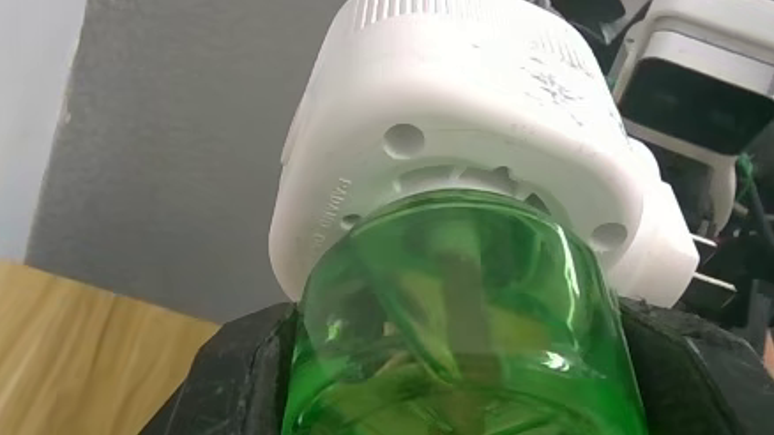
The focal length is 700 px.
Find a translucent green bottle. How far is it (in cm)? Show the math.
Position in the image: (463, 411)
Endpoints: (292, 370), (629, 370)
Size in pixels = 629 - 292 = 337 px
Actual size ≈ 3.9 cm
Depth = focal length · actual size / size in pixels = 700 · 3.9 / 337 = 8.1 cm
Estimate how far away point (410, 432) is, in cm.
8.2
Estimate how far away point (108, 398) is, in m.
0.434
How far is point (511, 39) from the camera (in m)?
0.107
